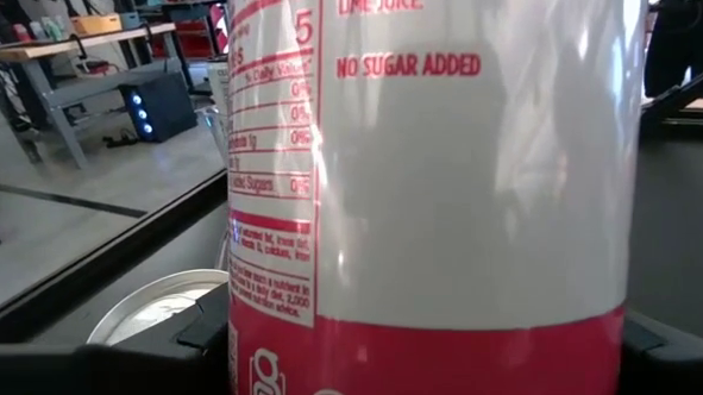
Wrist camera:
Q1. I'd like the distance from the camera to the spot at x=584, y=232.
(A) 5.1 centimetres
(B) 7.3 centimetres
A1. (A) 5.1 centimetres

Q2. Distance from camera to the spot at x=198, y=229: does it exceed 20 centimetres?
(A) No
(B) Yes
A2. (B) Yes

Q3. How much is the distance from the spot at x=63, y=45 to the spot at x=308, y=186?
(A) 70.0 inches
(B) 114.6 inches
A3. (B) 114.6 inches

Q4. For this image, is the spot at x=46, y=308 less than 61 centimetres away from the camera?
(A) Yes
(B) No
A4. (A) Yes

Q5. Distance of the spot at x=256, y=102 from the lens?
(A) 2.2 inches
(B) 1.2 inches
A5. (A) 2.2 inches

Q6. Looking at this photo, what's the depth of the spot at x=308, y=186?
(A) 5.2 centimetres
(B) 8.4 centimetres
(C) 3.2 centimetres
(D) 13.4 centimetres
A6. (A) 5.2 centimetres

